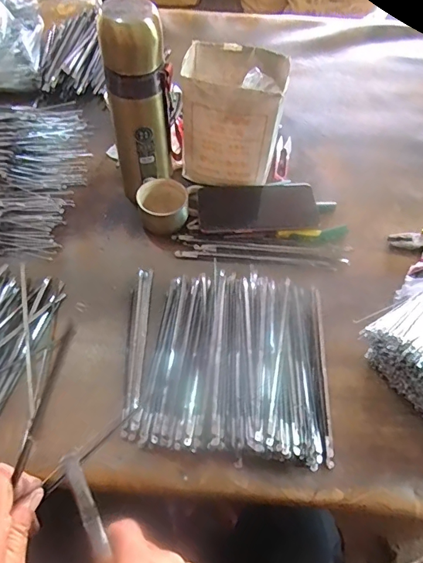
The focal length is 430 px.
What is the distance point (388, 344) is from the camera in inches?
16.88

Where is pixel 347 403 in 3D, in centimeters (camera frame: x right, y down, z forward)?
(14.0, 12.5, 44.5)

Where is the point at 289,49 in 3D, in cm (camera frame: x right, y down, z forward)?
(14.6, -43.3, 80.9)

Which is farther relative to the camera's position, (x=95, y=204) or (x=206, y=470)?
(x=95, y=204)

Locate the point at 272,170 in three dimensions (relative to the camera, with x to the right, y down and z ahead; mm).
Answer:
(89, -163, 634)

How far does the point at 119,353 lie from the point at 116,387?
0.123 feet

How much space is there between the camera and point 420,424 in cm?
43.9

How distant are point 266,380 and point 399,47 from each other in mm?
735

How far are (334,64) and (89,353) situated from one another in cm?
68.3

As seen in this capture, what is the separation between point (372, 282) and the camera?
1.742ft

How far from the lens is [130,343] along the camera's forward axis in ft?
1.575

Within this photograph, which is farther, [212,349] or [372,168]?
[372,168]

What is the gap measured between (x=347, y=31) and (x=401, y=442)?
2.579 ft

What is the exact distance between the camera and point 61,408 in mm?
435

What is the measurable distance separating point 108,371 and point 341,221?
358mm

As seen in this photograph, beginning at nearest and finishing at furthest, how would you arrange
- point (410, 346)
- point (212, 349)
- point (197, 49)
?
point (410, 346) < point (212, 349) < point (197, 49)

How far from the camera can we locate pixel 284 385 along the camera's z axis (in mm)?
424

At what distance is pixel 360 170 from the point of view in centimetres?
65.7

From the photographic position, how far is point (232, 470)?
1.346ft

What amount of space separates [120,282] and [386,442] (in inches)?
13.23

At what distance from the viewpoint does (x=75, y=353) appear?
46.5 cm

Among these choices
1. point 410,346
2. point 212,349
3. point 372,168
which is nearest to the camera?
point 410,346

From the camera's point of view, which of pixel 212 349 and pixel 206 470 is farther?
pixel 212 349
